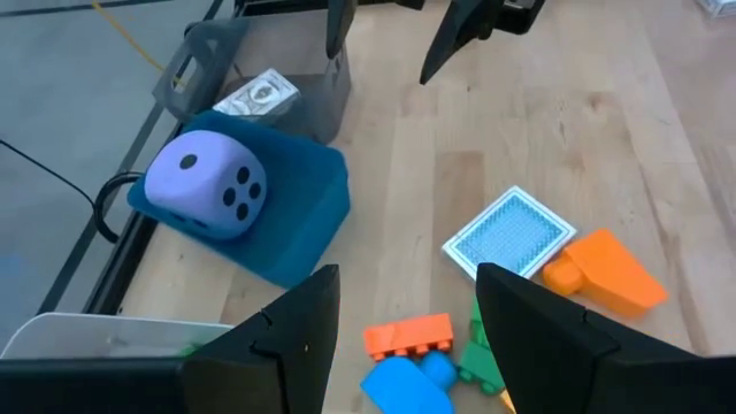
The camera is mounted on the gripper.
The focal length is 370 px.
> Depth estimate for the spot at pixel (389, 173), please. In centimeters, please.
About 38.5 cm.
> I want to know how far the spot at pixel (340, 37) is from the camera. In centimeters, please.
About 24.2 cm.
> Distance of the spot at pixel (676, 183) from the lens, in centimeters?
About 32.4 cm.
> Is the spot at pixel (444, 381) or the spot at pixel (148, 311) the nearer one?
The spot at pixel (444, 381).
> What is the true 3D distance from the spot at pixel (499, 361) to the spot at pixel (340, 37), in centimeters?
About 21.9 cm.
